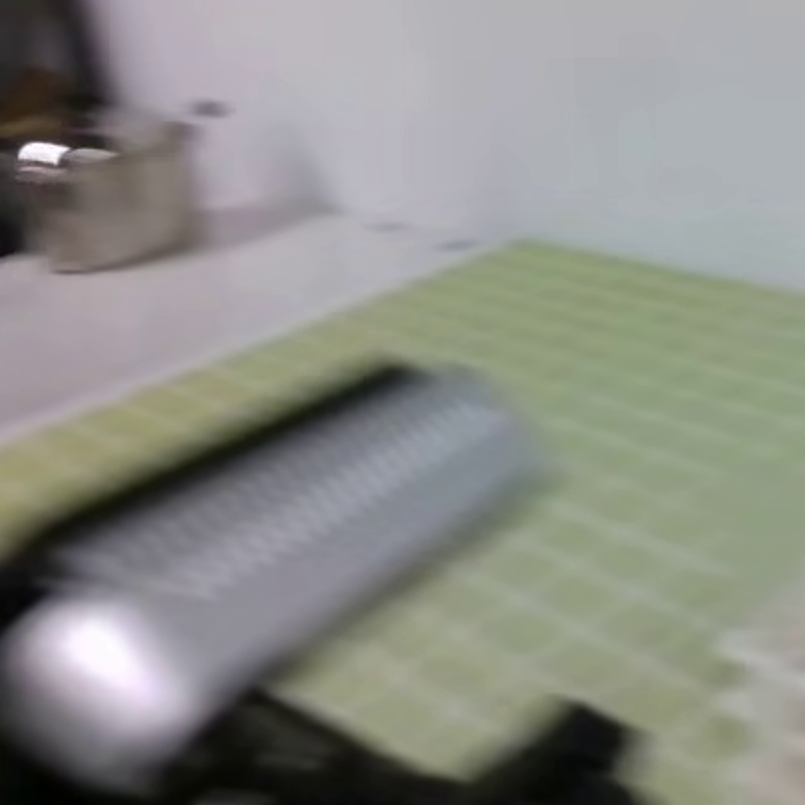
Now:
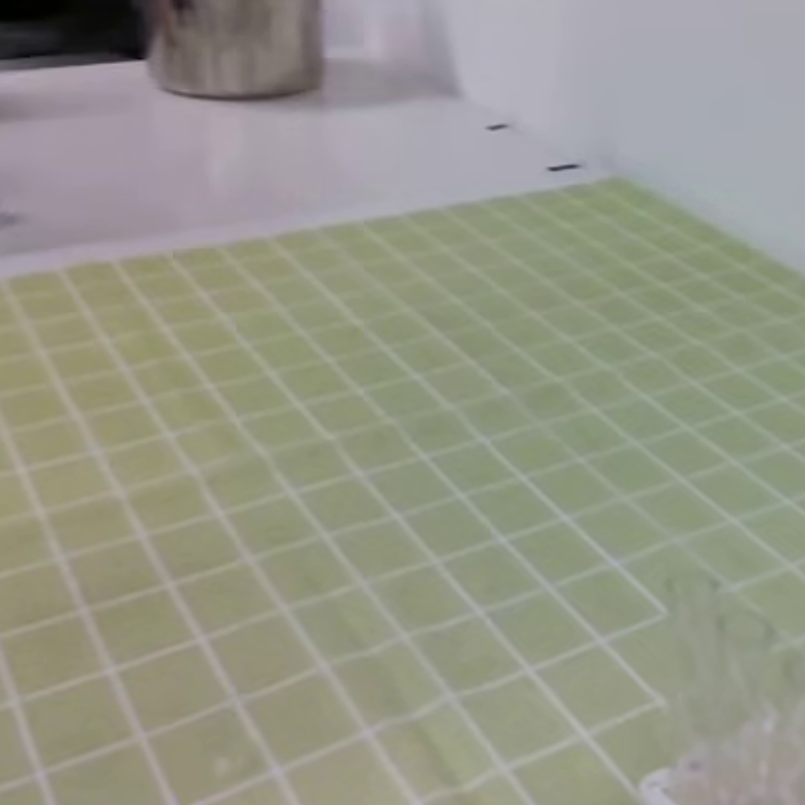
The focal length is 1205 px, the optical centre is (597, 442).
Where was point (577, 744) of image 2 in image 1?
[653, 672]
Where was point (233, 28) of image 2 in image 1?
[109, 203]
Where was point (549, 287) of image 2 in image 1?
[484, 340]
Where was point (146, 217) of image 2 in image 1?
[86, 379]
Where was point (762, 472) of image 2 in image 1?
[729, 433]
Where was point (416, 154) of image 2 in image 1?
[316, 268]
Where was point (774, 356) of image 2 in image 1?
[704, 344]
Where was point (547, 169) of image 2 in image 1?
[442, 252]
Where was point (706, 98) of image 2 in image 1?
[574, 147]
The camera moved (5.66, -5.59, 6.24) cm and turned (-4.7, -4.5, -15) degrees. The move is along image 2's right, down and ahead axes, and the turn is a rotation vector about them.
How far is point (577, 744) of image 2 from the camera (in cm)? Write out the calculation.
Match in image 1: (653, 672)
Lens distortion: small
Corrected for the turn = (653, 672) rotated by (4.7, 4.5, 15) degrees = (698, 592)
Parallax in y = 592 - 744 = -152 px
Pixels from centre = 592 - 442 = 150 px
Depth = (focal length * move down - pixels from centre * move ahead) / parallax = (1205 * (-5.59) - 150 * 6.24) / (-152) = (-6735.95 - 936) / (-152) = -7671.95 / (-152) = 50.5 cm
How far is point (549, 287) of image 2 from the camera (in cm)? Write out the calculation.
Match in image 1: (484, 340)
Lens distortion: small
Corrected for the turn = (484, 340) rotated by (4.7, 4.5, 15) degrees = (621, 227)
Parallax in x = 621 - 549 = 72 px
Pixels from centre = 621 - 597 = 24 px
Depth = (focal length * move right - pixels from centre * move ahead) / parallax = (1205 * 5.66 - 24 * 6.24) / 72 = (6820.3 - 149.76) / 72 = 6670.54 / 72 = 92.6 cm
